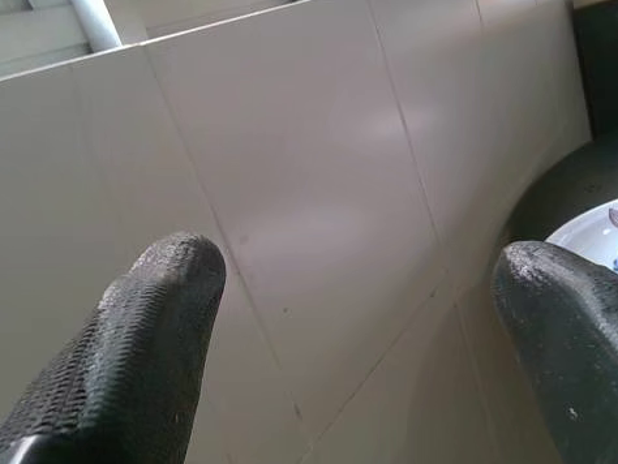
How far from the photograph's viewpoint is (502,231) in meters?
0.54

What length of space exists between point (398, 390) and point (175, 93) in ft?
0.87

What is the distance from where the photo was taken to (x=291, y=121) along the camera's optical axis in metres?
0.30

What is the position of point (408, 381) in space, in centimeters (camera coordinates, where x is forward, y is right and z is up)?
(40.4, 7.6, -11.3)

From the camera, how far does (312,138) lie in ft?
1.05

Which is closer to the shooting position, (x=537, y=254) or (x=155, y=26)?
(x=537, y=254)

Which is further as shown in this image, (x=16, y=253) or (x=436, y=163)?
(x=436, y=163)

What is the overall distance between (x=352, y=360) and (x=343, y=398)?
0.079 feet

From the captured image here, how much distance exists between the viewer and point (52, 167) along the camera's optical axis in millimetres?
204

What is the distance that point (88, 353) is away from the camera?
66mm

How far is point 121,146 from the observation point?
0.738 ft

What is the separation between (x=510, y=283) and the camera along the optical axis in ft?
0.32

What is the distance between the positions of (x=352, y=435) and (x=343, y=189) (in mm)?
160

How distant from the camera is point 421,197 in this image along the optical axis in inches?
16.52

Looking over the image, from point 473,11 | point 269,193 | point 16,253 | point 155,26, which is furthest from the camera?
point 473,11

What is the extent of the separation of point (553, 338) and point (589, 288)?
1.0cm

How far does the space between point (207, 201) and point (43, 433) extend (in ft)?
0.68

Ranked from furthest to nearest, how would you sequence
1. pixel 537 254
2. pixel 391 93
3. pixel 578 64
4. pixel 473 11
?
pixel 578 64
pixel 473 11
pixel 391 93
pixel 537 254

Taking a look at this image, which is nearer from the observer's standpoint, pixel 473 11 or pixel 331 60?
pixel 331 60

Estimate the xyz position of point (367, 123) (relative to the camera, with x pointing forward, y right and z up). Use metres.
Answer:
(0.364, 0.040, 0.076)

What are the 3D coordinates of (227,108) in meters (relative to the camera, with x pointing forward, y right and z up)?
(0.269, -0.042, 0.063)

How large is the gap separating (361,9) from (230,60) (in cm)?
13.6

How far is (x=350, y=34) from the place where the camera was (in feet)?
1.15
